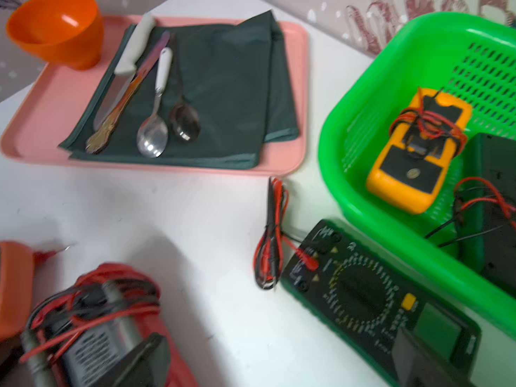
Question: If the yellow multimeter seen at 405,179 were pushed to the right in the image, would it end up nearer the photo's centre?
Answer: no

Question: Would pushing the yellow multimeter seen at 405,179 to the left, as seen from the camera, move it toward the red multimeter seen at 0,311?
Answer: yes

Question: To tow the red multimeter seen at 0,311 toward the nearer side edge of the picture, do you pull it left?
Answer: yes

